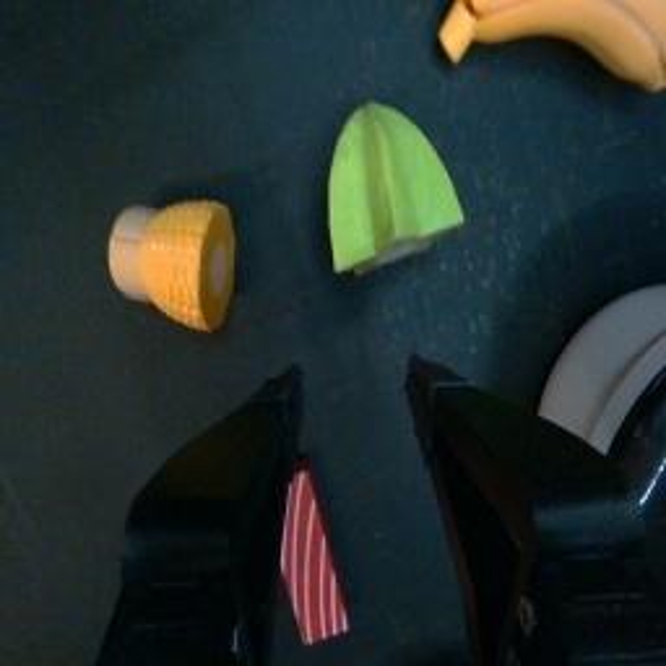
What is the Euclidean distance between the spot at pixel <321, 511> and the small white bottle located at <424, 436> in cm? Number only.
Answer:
Not in frame.
Tell me how far into the scene the green wedge sits, measured from the camera. Report lengths in cm. Number only.
Answer:
14.2
